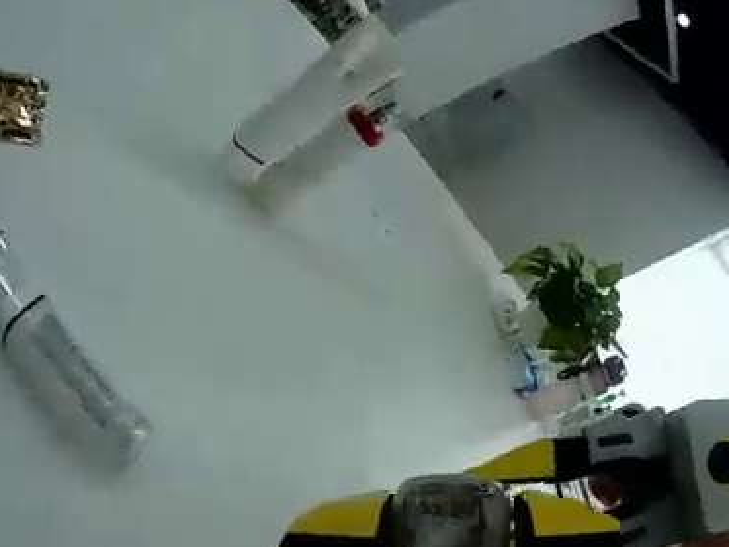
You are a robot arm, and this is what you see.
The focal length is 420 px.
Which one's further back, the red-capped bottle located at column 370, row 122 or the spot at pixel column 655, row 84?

The spot at pixel column 655, row 84.

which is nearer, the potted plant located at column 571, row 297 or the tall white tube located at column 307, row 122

The tall white tube.

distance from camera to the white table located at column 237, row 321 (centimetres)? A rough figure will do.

29 cm.

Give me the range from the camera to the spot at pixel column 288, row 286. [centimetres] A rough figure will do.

36 cm.

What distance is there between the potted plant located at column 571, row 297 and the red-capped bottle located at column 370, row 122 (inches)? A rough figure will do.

34 in.

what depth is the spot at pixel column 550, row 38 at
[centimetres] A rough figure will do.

234 cm.

